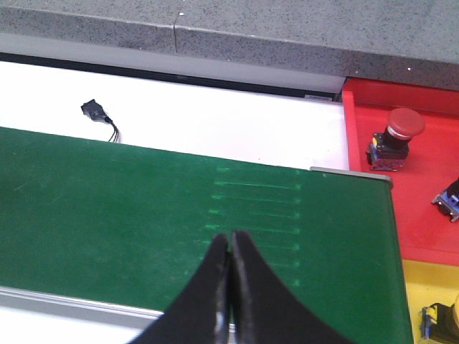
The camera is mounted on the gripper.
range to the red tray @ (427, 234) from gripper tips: 32.4 centimetres
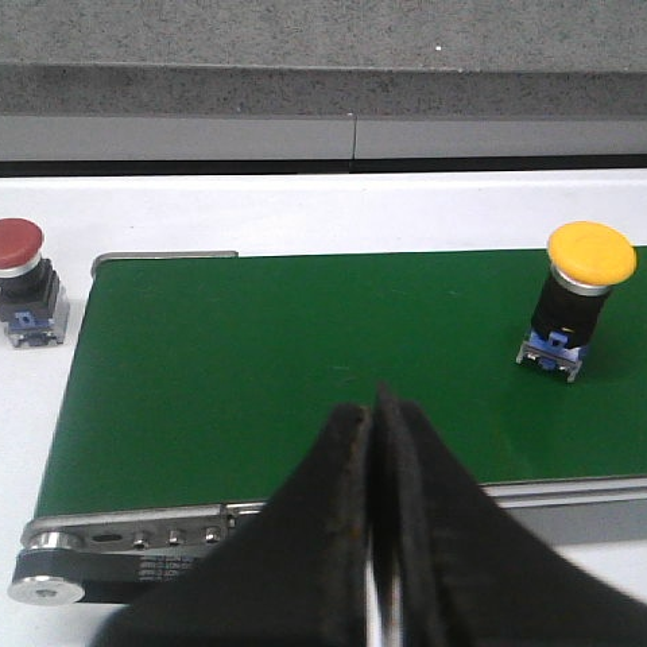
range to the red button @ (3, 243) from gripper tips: 32.4 centimetres
